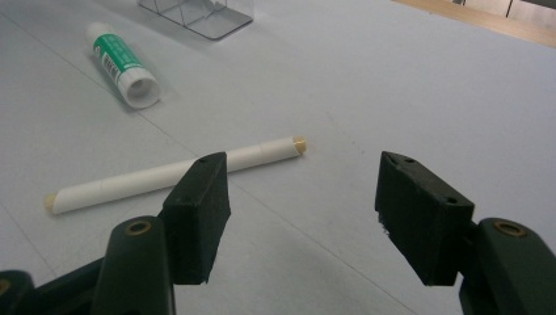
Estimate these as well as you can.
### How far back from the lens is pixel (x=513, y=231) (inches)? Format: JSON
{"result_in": 2.5}

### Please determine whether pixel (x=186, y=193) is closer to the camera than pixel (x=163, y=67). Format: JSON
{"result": true}

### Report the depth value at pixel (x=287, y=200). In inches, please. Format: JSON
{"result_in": 6.5}

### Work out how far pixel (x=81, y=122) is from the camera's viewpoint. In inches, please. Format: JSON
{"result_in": 7.8}

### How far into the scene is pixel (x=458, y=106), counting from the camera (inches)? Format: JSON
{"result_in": 8.6}

